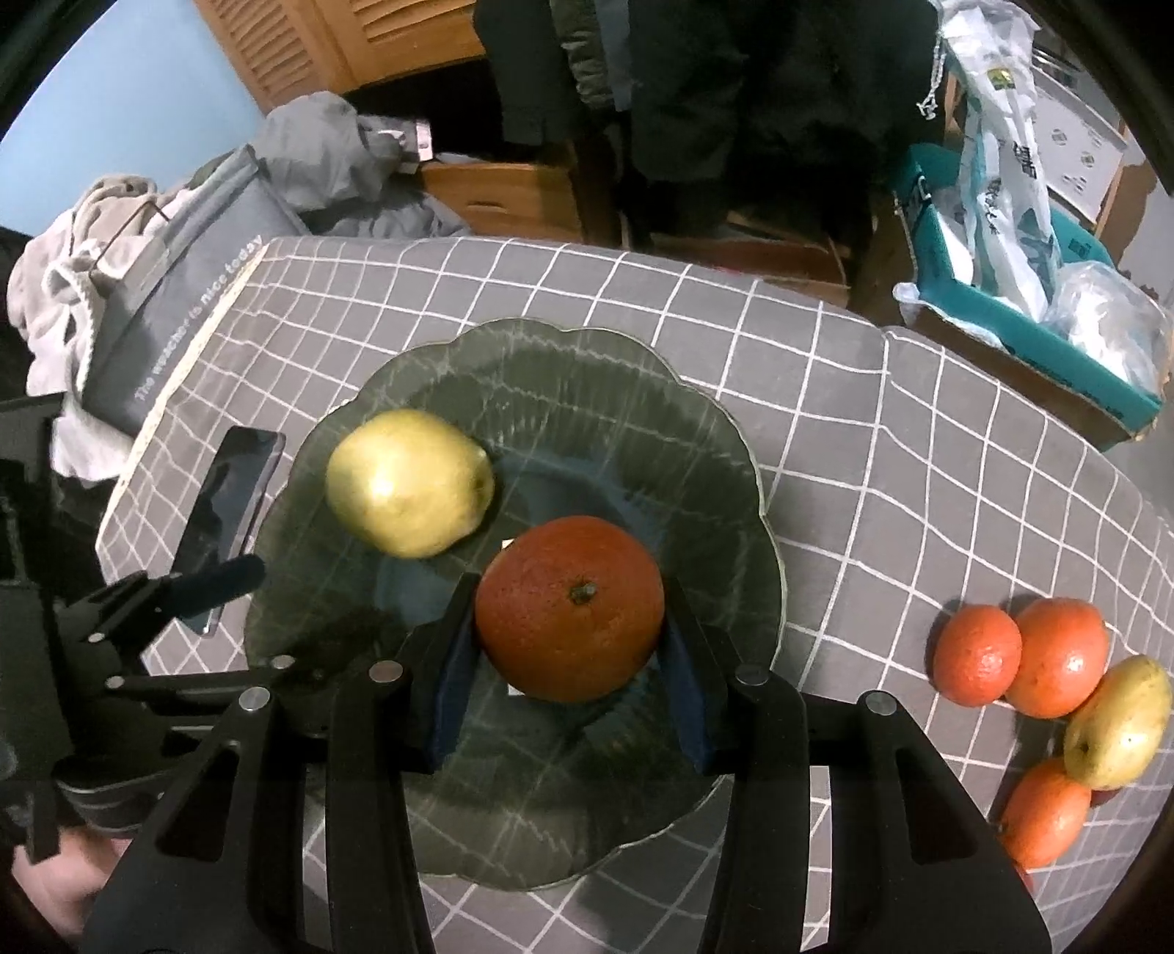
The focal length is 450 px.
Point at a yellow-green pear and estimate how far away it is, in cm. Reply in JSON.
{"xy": [408, 481], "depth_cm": 18.0}
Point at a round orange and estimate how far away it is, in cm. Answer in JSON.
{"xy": [571, 610], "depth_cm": 9.2}
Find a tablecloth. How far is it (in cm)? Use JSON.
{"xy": [918, 456], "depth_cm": 16.9}
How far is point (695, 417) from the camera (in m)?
0.17
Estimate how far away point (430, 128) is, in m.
0.65
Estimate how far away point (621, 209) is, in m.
0.68
